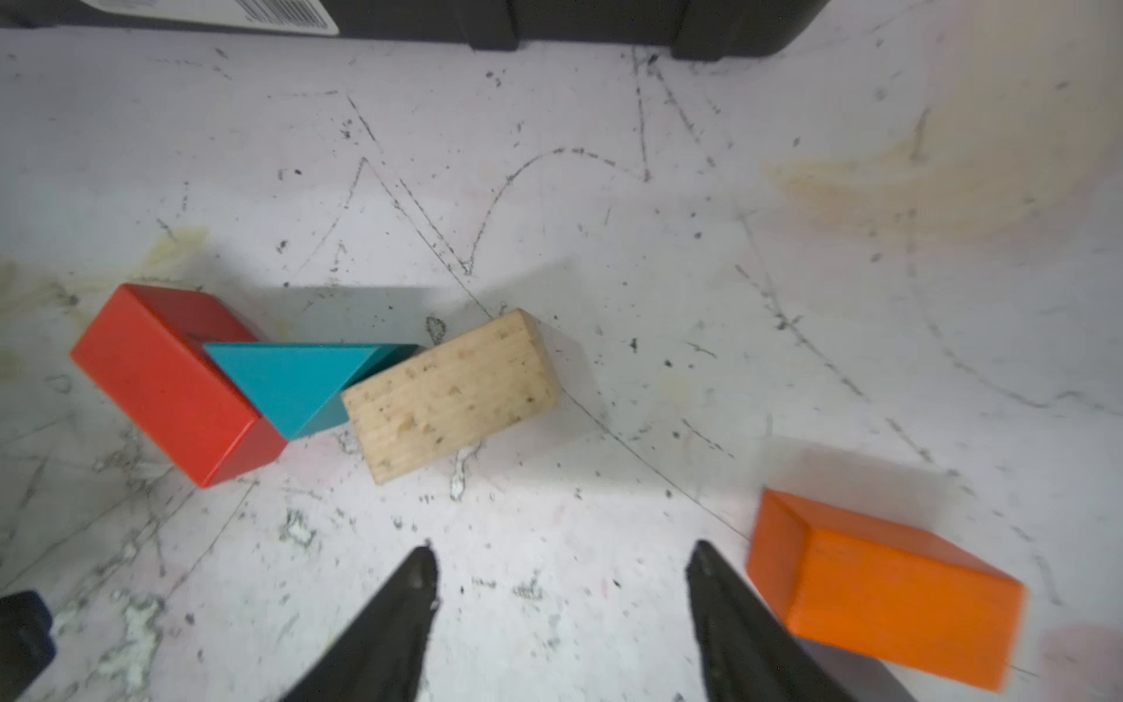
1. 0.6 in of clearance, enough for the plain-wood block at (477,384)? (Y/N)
N
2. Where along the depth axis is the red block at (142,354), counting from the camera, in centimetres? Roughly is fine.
Looks like 12 cm.
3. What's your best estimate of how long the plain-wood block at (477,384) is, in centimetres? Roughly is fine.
around 6 cm
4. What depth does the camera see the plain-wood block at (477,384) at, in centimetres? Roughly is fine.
It's about 12 cm away.
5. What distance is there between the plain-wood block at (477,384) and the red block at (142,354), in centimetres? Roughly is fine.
About 11 cm, straight-line.
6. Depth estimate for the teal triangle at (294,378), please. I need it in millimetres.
Close to 119 mm.
